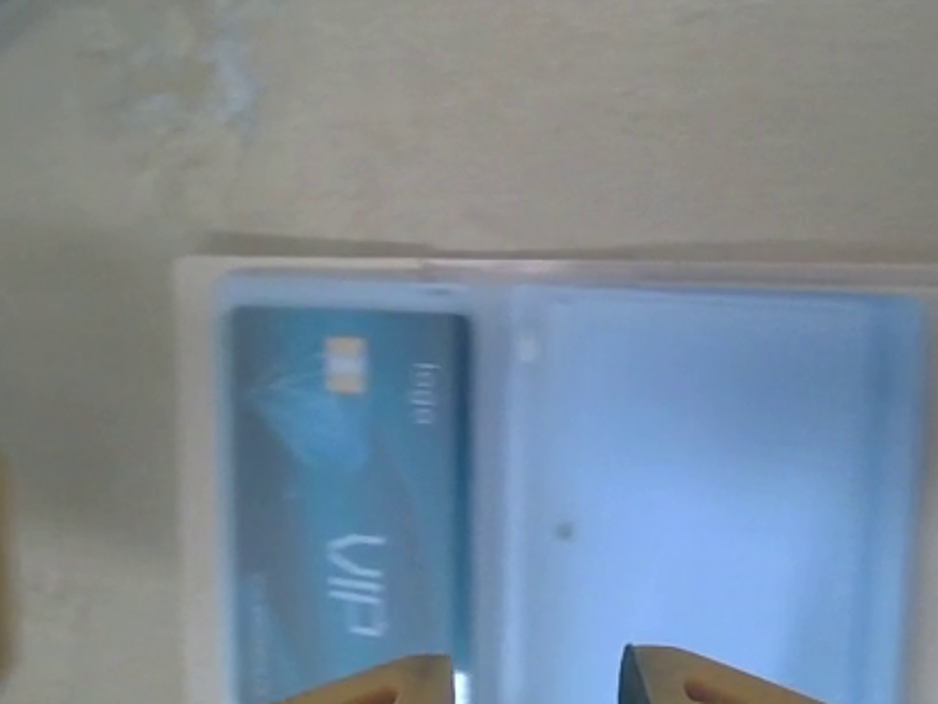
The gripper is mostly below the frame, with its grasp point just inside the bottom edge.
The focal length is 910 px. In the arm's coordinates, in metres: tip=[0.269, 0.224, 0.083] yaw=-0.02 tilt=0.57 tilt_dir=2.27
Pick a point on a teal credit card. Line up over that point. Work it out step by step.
Teal credit card: at (346, 399)
Going straight down, the gripper lands at: (698, 546)
Offset right in the image ≈ -0.070 m
Offset up in the image ≈ 0.024 m
Image right, in the arm's axes = (cos(yaw), sin(yaw)) = (cos(-0.02), sin(-0.02)) = (1.000, -0.020)
Image up, in the arm's axes = (-sin(yaw), cos(yaw)) = (0.020, 1.000)
Move = offset right * image right + offset up * image up = -0.070 * (1.000, -0.020) + 0.024 * (0.020, 1.000) = (-0.070, 0.025) m
Goal = tip + move = (0.269, 0.224) + (-0.070, 0.025) = (0.199, 0.249) m
Length of the move = sqrt((-0.070)^2 + 0.025^2) = 0.074 m
Lined up already (within 0.02 m)? 0.074 >= 0.02, so no
